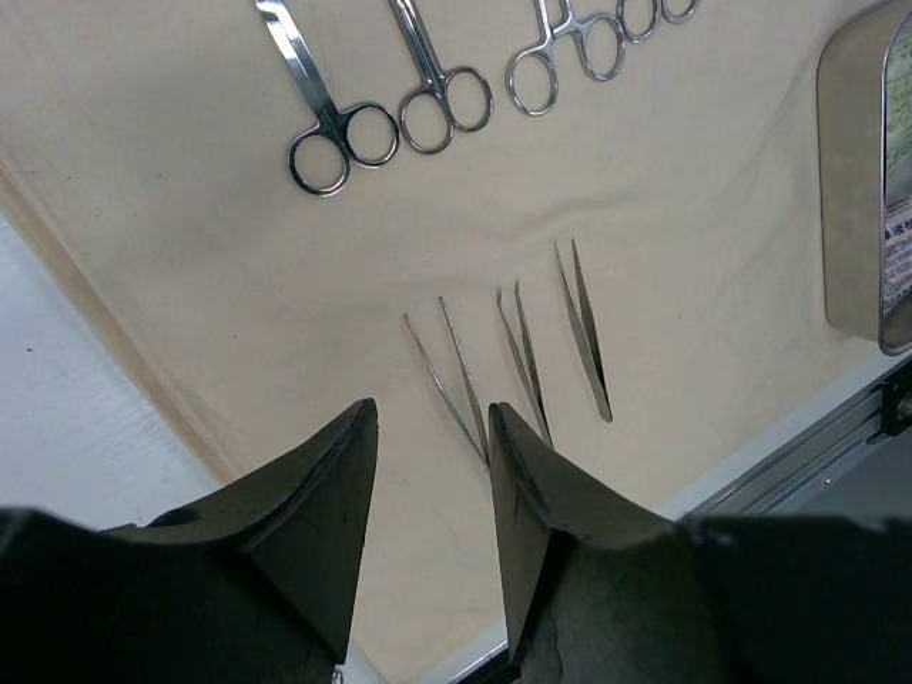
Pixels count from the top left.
### Quick one: fingertip distance to the tweezers @ (580, 314)? In metres, please. No need to be exact. Use a full sentence.
Measured from the fingertips, the tweezers @ (580, 314) are 0.20 m away.

### Quick one: fingertip distance to the cloth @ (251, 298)? In metres, please. No need to be exact. Use a full sentence.
Measured from the fingertips, the cloth is 0.14 m away.

